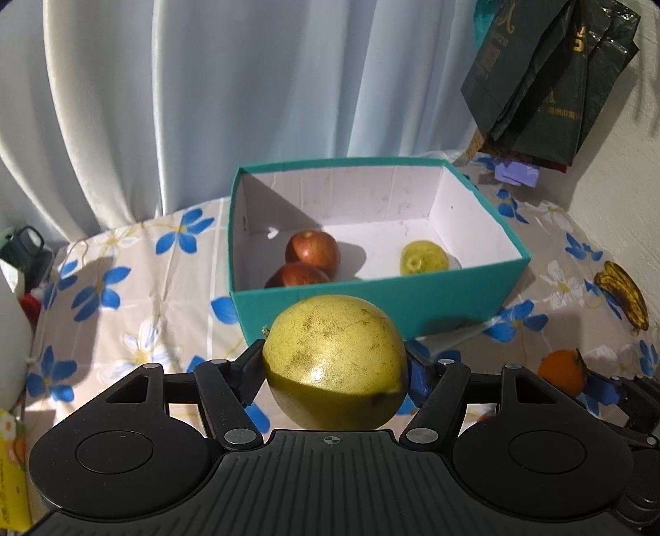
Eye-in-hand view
How far apart are the small yellow fruit located at x=424, y=258 and the large yellow-green fruit located at x=335, y=359 in real space, point to point?
[A] 10 inches [B] 17 inches
[A] 10 inches

For this image, is the teal box located at x=453, y=297 less than 20 inches away from the camera?
[A] No [B] Yes
[B] Yes

So how far away from us is the large yellow-green fruit located at x=335, y=359 in this picture?
[A] 4 inches [B] 8 inches [C] 14 inches
[A] 4 inches

